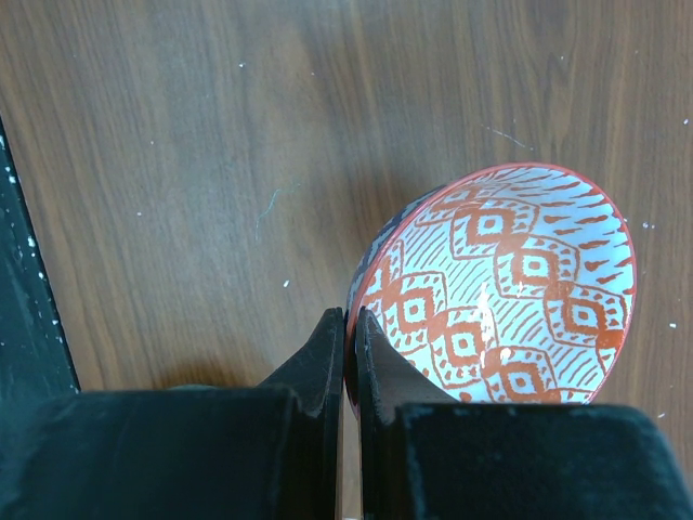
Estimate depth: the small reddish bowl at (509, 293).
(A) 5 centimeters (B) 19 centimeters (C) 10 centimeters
(B) 19 centimeters
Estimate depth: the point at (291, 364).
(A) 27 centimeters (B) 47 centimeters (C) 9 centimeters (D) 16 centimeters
(C) 9 centimeters
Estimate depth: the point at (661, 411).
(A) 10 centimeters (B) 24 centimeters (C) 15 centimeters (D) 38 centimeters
(D) 38 centimeters
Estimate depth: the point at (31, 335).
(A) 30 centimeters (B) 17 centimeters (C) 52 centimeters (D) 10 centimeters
(A) 30 centimeters
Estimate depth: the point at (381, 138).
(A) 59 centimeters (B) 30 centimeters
(B) 30 centimeters
